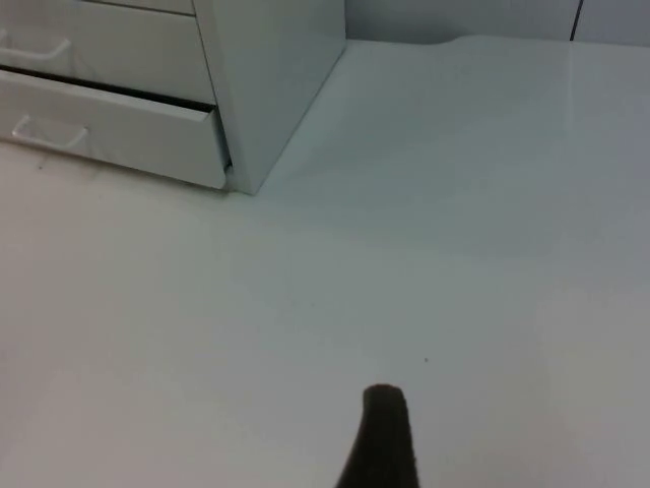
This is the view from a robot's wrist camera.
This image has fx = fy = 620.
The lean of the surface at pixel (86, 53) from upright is 1°.
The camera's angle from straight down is 42°.
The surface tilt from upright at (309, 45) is 1°.
